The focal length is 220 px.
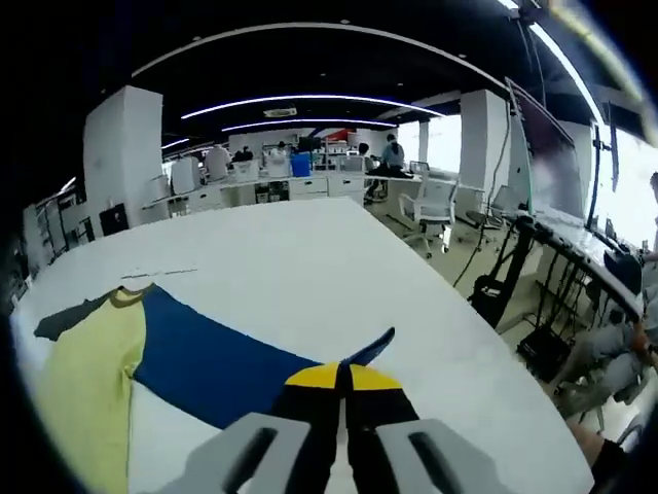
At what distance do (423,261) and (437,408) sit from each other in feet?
1.000

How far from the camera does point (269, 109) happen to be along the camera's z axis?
472.5cm

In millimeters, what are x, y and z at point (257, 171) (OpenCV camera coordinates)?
(-889, -987, 2063)

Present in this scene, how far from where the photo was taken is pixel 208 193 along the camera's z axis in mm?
1941

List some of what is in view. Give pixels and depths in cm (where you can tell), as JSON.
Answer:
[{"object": "blue sleeve", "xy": [206, 365], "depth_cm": 18.7}, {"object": "grey sleeve", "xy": [67, 319]}, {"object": "thin pale strip", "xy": [154, 275], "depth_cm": 35.2}, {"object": "black stand", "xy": [594, 177]}, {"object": "white office chair", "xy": [432, 206], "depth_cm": 211.8}]

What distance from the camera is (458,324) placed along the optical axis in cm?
24.9

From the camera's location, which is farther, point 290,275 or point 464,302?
point 290,275

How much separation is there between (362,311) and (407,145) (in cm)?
620.7

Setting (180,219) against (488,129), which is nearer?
(180,219)

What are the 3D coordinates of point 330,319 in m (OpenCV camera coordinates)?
(-0.012, 0.072, 0.269)

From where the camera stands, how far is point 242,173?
2.011m

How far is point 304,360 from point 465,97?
15.672ft

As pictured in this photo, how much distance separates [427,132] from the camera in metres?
4.537

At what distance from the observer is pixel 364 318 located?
270 mm

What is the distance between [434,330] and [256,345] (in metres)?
0.215

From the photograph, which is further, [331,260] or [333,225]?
[333,225]

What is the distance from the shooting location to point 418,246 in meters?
2.489

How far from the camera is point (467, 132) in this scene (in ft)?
9.831
